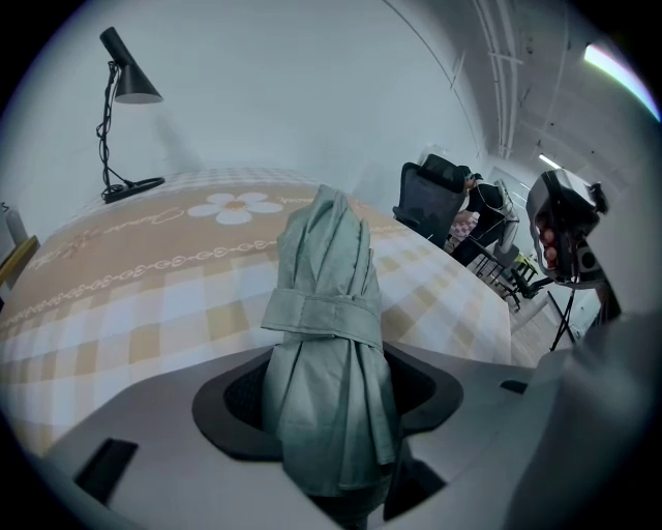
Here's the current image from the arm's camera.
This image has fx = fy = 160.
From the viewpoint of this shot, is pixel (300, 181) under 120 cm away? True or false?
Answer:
True
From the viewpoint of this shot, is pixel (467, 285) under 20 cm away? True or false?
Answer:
False
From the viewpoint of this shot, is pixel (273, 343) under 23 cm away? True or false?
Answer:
True
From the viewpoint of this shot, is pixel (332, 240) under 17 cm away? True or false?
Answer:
True
